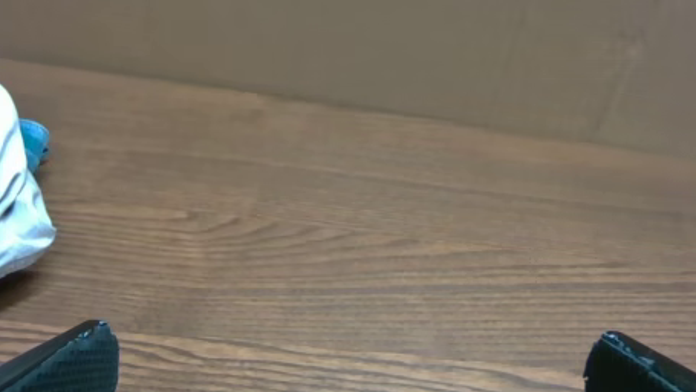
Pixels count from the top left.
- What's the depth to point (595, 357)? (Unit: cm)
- roughly 9.5 centimeters
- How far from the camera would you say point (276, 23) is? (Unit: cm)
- roughly 56.0 centimeters
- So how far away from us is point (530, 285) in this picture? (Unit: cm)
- roughly 38.4 centimeters
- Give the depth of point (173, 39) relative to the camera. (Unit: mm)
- roughly 571 millimeters
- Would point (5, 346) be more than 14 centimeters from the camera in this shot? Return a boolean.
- true
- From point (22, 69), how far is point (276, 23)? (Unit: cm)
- roughly 29.1 centimeters
